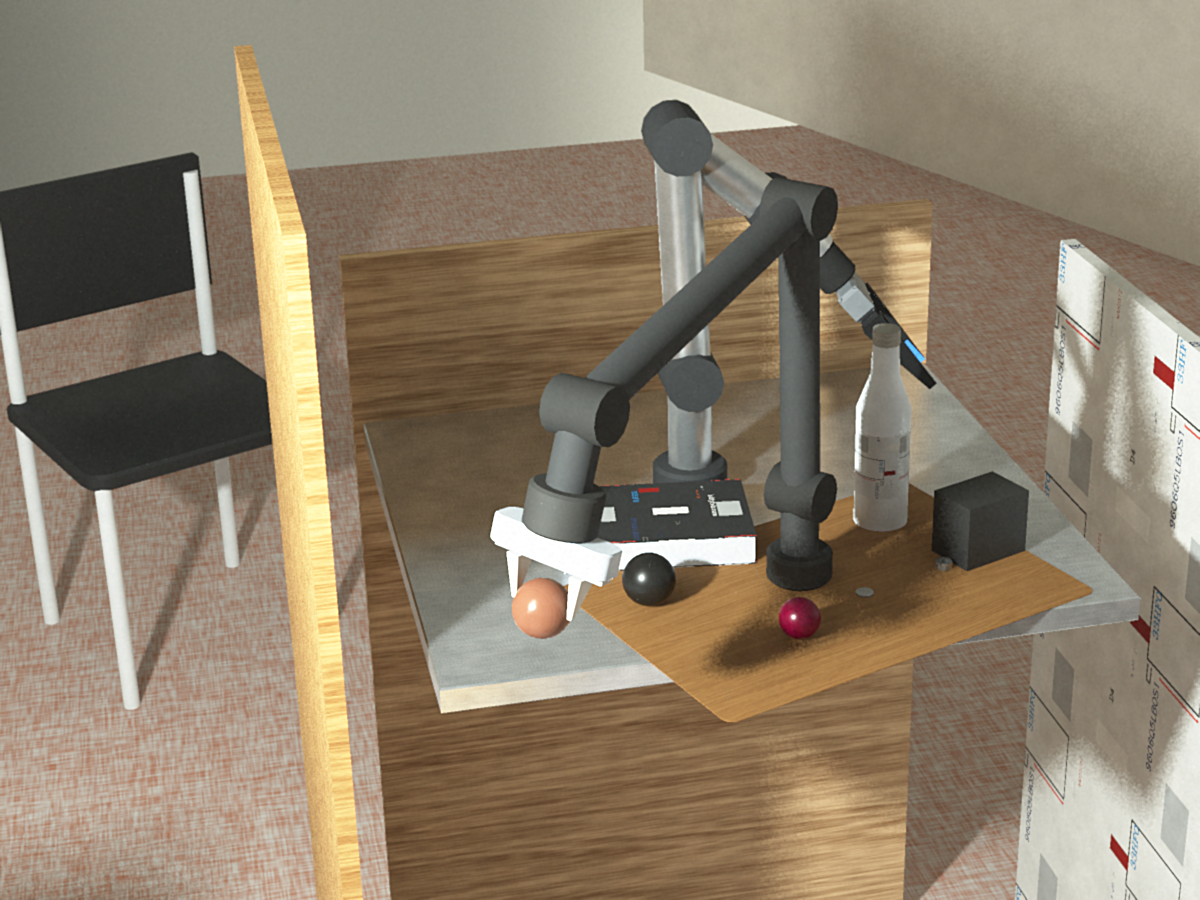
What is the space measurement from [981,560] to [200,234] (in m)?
2.123

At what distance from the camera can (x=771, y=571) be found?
2301 mm

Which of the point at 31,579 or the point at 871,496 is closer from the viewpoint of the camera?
the point at 871,496

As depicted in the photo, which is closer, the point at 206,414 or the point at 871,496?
the point at 871,496

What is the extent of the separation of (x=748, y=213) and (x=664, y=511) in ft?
1.131

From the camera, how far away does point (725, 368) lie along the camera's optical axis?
110.85 inches

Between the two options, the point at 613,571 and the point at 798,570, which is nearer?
the point at 613,571

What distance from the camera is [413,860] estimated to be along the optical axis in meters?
3.028

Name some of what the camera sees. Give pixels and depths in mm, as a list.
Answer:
- book [681, 522]: 2373 mm
- bottle [883, 438]: 2367 mm

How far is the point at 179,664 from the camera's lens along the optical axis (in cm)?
399.1

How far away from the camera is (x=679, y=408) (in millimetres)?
2443

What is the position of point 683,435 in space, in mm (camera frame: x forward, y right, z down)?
(2473, 95, -17)

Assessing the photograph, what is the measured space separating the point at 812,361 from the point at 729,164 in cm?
28.9

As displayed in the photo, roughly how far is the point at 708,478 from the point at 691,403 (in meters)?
0.095

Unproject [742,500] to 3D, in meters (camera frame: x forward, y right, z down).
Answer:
(2.418, 0.159, 0.056)

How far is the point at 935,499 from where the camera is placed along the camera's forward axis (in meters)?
2.341

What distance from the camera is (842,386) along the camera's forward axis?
2785mm

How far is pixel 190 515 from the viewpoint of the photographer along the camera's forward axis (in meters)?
4.546
